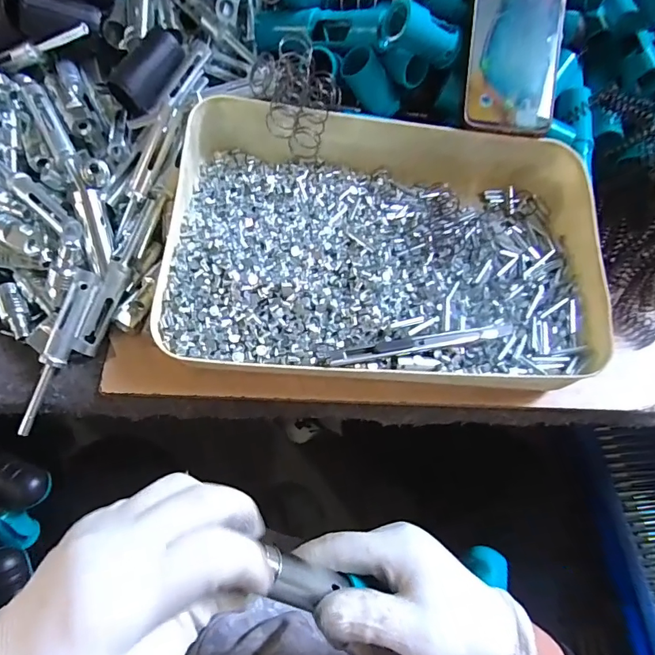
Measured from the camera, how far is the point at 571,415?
0.377m

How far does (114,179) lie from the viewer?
37.5 cm

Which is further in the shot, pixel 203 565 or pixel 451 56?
pixel 451 56

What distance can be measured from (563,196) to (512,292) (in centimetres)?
11.2

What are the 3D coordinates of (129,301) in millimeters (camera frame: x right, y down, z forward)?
(-155, -19, 345)

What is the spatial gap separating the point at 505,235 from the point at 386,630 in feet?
1.064

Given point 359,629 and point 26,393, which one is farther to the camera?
point 26,393

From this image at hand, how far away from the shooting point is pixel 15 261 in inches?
13.89

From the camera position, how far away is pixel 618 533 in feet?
1.709

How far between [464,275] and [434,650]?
26.3 centimetres

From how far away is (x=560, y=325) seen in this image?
362 millimetres

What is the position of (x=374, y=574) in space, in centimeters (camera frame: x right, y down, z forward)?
(2.6, 14.2, 25.4)

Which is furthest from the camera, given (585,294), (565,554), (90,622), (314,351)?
(565,554)

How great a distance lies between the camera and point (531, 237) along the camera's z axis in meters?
0.415

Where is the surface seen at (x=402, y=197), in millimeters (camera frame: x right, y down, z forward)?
(63, -111, 421)

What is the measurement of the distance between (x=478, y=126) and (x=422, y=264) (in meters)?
0.122

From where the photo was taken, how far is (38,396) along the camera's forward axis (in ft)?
1.065

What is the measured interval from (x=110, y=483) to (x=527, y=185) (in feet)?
2.119

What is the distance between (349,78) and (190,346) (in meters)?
0.261

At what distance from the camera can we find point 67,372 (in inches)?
13.30

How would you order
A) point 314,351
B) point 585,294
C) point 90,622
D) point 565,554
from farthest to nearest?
point 565,554, point 585,294, point 314,351, point 90,622

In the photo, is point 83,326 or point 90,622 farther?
point 83,326

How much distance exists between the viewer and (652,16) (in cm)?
45.4
